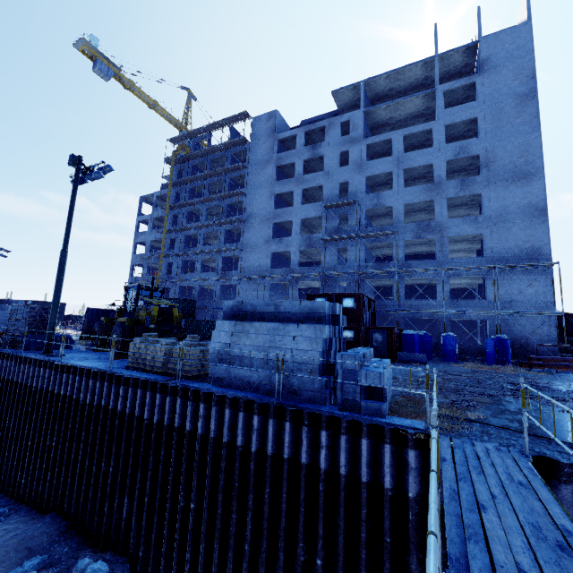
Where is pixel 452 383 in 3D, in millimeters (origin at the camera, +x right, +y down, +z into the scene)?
(8025, 4694, 13844)

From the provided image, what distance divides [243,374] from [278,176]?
3614 centimetres

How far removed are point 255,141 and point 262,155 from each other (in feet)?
9.62

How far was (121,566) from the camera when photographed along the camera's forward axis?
917cm

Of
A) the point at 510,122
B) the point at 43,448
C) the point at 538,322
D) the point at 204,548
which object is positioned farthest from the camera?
the point at 510,122

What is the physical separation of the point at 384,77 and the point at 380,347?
3243cm

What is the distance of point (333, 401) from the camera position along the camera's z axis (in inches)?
339

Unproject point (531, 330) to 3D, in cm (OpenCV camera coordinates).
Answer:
(2055, 372, 2405)

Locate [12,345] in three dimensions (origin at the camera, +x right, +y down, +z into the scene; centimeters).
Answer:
(-1660, 355, 1733)

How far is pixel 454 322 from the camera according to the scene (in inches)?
1455

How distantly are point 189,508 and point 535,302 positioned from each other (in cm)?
2909

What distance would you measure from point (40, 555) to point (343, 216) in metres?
35.1

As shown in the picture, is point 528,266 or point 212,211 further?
point 212,211

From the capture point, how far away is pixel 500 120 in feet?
90.0

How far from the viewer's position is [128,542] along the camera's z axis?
9641 mm

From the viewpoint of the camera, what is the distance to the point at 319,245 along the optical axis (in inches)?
1345

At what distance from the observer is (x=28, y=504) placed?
12477 mm

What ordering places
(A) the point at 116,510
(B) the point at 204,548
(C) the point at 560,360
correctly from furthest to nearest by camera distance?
1. (C) the point at 560,360
2. (A) the point at 116,510
3. (B) the point at 204,548

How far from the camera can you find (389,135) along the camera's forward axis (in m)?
32.2

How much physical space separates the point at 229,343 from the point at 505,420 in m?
8.03

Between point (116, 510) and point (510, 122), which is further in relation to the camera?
point (510, 122)

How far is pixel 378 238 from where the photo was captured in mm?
31078

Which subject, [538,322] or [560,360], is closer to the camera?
[560,360]
